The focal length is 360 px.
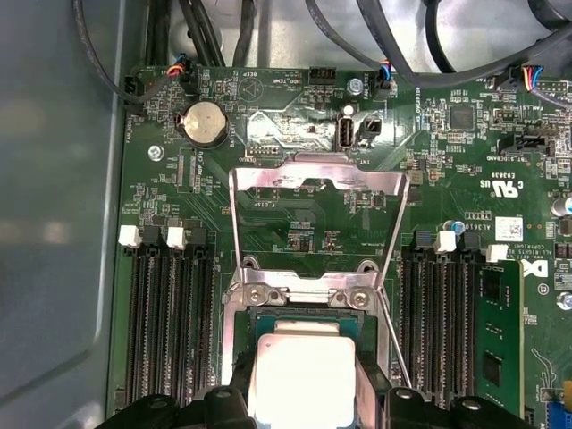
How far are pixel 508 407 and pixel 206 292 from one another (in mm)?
131

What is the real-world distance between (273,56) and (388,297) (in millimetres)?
135

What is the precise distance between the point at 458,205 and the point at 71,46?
176 millimetres

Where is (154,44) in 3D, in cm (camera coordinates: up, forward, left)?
(9.3, 18.7, 6.9)

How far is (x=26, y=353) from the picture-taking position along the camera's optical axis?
0.372 ft

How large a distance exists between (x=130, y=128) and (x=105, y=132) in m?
0.015

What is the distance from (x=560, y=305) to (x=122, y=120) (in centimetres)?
22.4

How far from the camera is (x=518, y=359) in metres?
0.130

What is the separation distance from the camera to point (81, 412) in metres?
0.147

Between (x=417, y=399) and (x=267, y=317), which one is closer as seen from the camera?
(x=417, y=399)

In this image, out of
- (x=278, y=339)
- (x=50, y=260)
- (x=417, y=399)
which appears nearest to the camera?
(x=417, y=399)

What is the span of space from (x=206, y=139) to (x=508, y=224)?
0.147 metres

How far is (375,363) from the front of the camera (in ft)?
0.466

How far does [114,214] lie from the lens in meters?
0.166

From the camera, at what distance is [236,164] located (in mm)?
169

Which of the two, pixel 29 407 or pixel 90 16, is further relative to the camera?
pixel 90 16

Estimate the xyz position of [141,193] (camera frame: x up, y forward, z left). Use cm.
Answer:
(1.2, 16.8, 6.8)

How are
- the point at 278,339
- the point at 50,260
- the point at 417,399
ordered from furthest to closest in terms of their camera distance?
the point at 278,339, the point at 50,260, the point at 417,399

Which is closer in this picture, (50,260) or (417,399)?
(417,399)

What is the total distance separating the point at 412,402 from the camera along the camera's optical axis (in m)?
0.098

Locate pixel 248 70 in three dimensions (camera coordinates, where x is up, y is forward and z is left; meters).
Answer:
(0.072, 0.172, 0.018)

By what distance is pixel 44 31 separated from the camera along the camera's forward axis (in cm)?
11.5

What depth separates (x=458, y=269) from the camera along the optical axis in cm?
15.9
